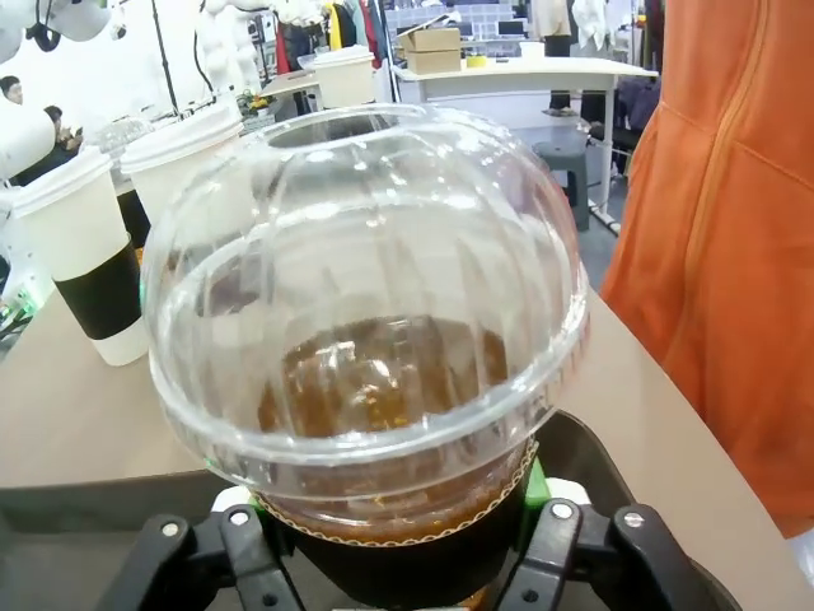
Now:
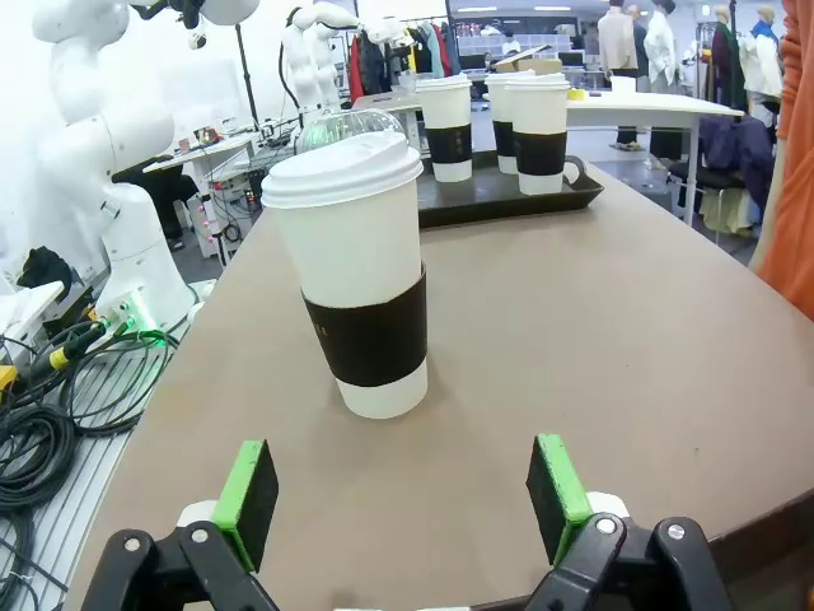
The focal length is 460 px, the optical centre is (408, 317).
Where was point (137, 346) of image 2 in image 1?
hidden
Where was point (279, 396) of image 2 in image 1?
[70, 353]
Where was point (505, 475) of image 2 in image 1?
hidden
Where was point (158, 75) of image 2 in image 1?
[81, 69]
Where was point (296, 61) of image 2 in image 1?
[209, 46]
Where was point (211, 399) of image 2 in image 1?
[33, 359]
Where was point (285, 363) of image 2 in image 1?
hidden
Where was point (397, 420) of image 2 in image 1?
[127, 366]
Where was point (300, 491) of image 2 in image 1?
[55, 418]
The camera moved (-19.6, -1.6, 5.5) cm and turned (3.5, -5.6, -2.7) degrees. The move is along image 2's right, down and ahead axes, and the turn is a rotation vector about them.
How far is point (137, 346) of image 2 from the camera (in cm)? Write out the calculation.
In image 1: hidden, so can't triangulate
Depth ≈ 68.1 cm
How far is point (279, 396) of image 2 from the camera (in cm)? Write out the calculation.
In image 1: (70, 353)
Lens distortion: too large to triangulate
Depth ≈ 33.3 cm
